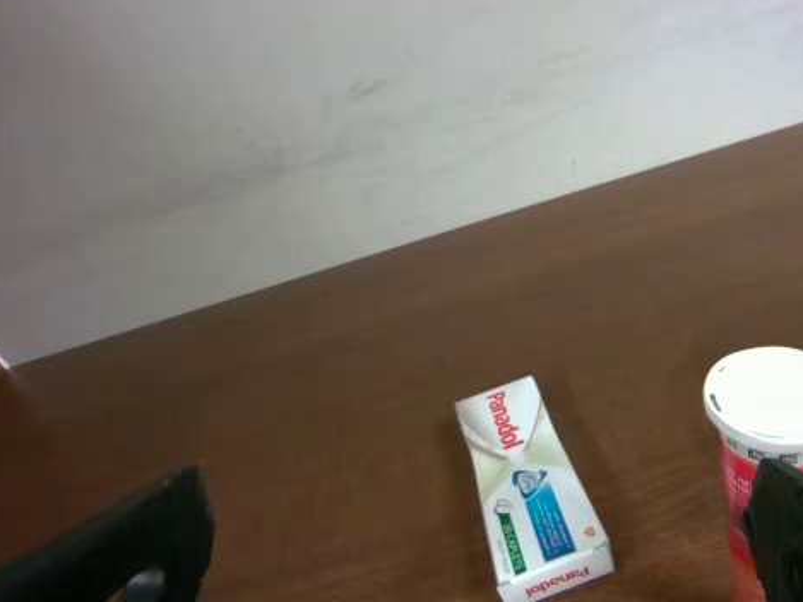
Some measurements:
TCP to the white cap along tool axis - 4.8 centimeters
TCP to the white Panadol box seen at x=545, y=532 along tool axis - 10.6 centimeters
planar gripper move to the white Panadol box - 2.8 centimeters right / 13.3 centimeters down
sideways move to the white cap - 7.7 centimeters right
